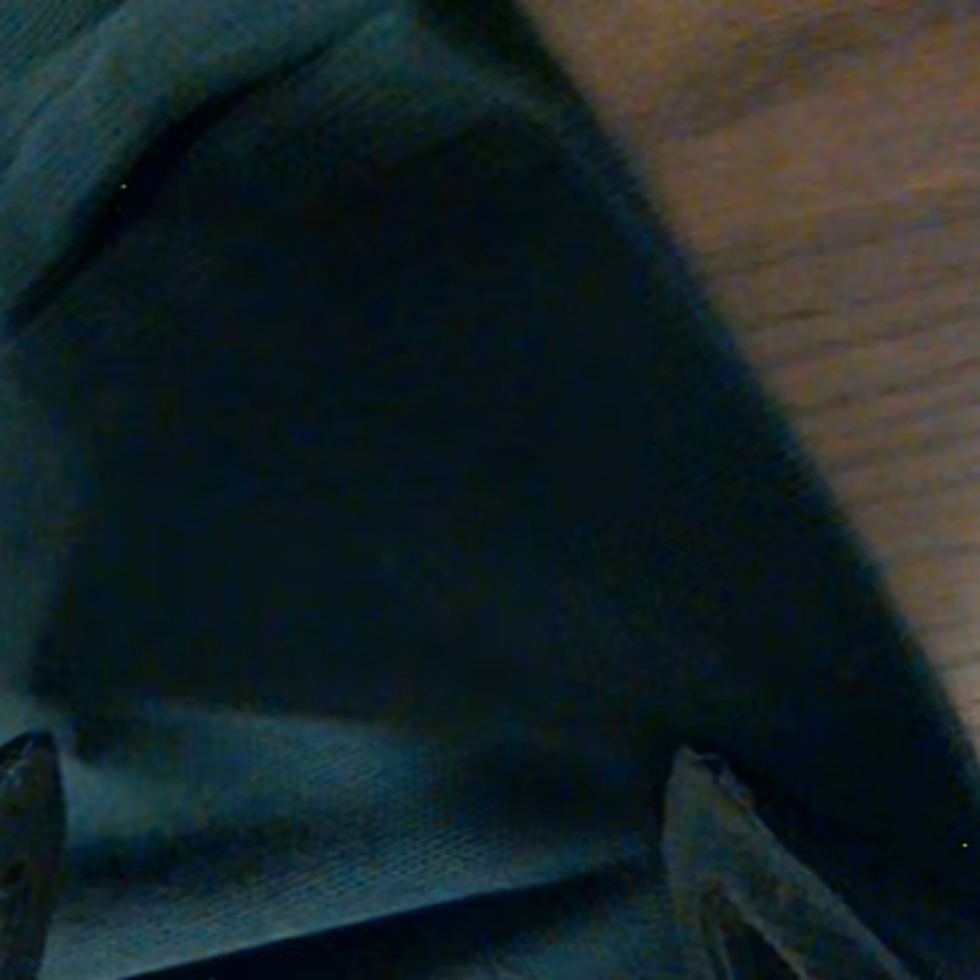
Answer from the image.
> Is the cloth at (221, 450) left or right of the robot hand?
left
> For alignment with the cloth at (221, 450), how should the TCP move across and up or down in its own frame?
1.6 centimetres to the left and 3.5 centimetres up
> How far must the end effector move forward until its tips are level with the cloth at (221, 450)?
roughly 1.5 centimetres
